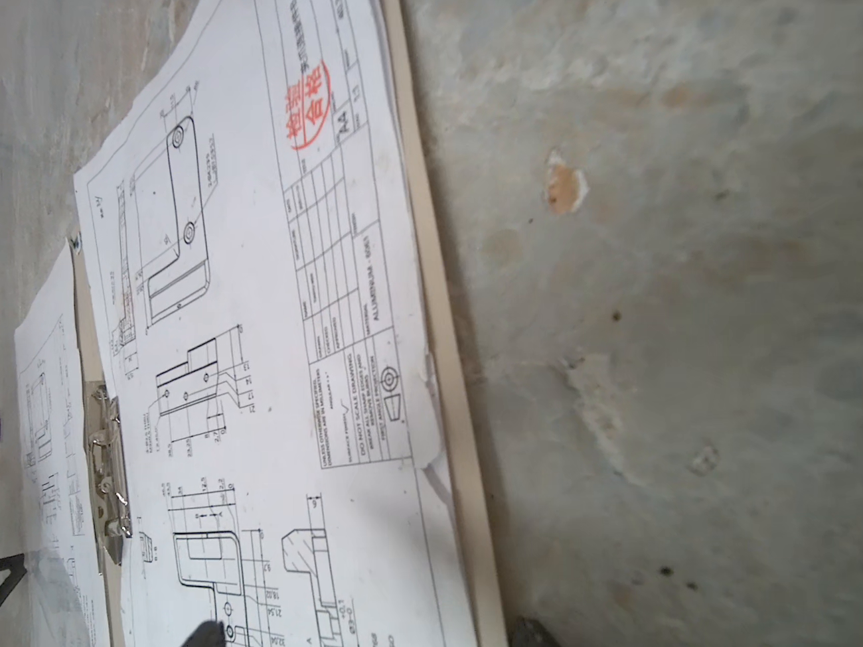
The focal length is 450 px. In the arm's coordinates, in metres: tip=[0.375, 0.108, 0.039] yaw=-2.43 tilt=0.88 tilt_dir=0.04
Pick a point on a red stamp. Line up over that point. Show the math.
Red stamp: pixel (311, 91)
Going straight down, the gripper lands at: (434, 602)
Gap right in the picture ≈ -0.042 m
Gap up in the picture ≈ 0.140 m
Picture right, in the arm's axes = (cos(yaw), sin(yaw)) = (cos(-2.43), sin(-2.43)) = (-0.757, -0.653)
Picture up, in the arm's axes = (-sin(yaw), cos(yaw)) = (0.653, -0.757)
Move = gap right × picture right + gap up × picture up = -0.042 × (-0.757, -0.653) + 0.140 × (0.653, -0.757) = (0.123, -0.079) m
Goal = tip + move = (0.375, 0.108) + (0.123, -0.079) = (0.498, 0.029) m
Length of the move = √(0.123² + (-0.079)²) = 0.146 m
Lined up before moving (within 0.02 m)? 0.146 ≥ 0.02, so no
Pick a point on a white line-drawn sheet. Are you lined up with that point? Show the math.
White line-drawn sheet: pixel (68, 595)
Going straight down, the gripper lands at: (434, 602)
Gap right in the picture ≈ -0.333 m
Gap up in the picture ≈ -0.086 m
Picture right, in the arm's axes = (cos(yaw), sin(yaw)) = (cos(-2.43), sin(-2.43)) = (-0.757, -0.653)
Picture up, in the arm's axes = (-sin(yaw), cos(yaw)) = (0.653, -0.757)
Move = gap right × picture right + gap up × picture up = -0.333 × (-0.757, -0.653) + (-0.086) × (0.653, -0.757) = (0.196, 0.283) m
Goal = tip + move = (0.375, 0.108) + (0.196, 0.283) = (0.571, 0.391) m
Length of the move = √(0.196² + 0.283²) = 0.344 m
Lined up (within 0.02 m)? 0.344 ≥ 0.02, so no
